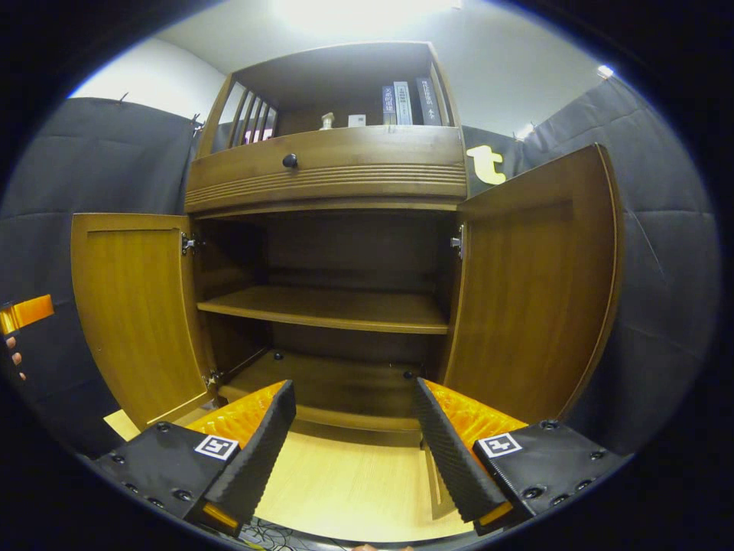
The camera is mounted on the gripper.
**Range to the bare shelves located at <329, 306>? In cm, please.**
From the lens, the bare shelves located at <329, 306> is about 53.0 cm away.

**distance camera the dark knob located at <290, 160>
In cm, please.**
From where the picture was taken, the dark knob located at <290, 160> is about 35.7 cm away.

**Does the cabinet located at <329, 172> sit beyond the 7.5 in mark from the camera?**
Yes.

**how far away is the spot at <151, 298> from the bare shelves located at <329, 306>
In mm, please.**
distance from the bare shelves located at <329, 306> to the spot at <151, 298> is roughly 398 mm

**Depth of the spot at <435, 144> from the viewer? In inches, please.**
From where the picture was taken, the spot at <435, 144> is about 13.1 in away.

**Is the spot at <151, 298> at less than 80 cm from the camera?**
Yes.

